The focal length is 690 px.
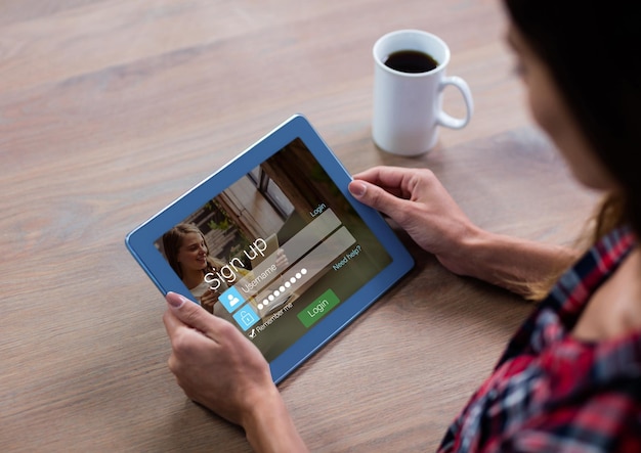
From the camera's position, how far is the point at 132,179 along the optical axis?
41.3 inches

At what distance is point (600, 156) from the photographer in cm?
48

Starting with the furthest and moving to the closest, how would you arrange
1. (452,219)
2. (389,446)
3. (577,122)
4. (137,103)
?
(137,103), (452,219), (389,446), (577,122)

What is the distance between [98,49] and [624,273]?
3.11ft

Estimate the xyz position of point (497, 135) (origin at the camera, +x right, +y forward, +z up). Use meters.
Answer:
(0.28, 1.11, 0.15)

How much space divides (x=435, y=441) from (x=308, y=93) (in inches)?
23.7

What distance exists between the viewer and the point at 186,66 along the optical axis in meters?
1.18

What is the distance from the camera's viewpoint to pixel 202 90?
1153mm

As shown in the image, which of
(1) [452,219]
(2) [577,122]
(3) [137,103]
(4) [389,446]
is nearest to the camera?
(2) [577,122]

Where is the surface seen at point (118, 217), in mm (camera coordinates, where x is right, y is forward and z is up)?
(-295, 1009, 13)

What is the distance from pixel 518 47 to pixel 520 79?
38mm

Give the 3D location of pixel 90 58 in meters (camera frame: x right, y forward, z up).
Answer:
(-0.40, 1.20, 0.29)

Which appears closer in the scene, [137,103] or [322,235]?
[322,235]

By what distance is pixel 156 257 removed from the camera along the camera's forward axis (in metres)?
0.83

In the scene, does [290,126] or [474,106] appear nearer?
[290,126]

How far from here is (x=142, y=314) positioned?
36.0 inches

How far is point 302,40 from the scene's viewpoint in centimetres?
122

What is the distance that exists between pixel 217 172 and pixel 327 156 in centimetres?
15

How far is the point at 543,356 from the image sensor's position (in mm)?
600

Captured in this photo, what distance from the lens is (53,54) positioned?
1201mm

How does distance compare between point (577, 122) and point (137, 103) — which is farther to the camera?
point (137, 103)

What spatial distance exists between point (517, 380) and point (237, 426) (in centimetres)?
36

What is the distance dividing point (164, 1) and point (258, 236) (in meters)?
0.64
